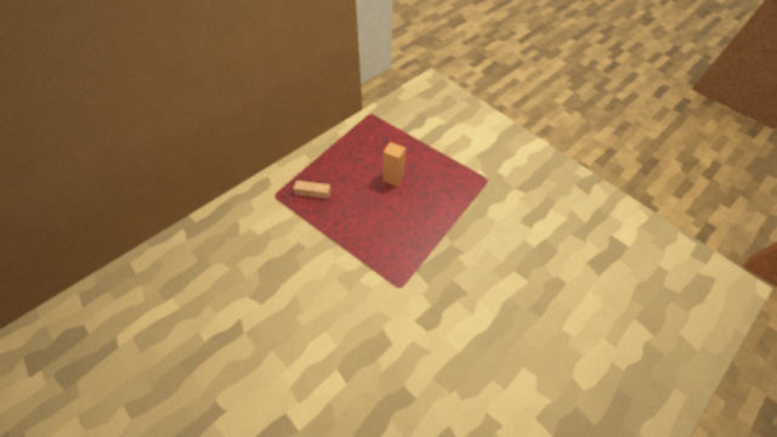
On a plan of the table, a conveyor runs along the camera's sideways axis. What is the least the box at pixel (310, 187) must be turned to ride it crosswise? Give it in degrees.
Roughly 83°.

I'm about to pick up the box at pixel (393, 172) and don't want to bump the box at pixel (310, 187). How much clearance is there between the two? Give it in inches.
Roughly 4.2 inches.

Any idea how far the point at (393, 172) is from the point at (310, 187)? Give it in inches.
Roughly 6.5 inches.

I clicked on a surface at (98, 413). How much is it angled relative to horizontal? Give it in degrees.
Roughly 0°.

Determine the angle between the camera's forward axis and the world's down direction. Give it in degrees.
Roughly 33°.

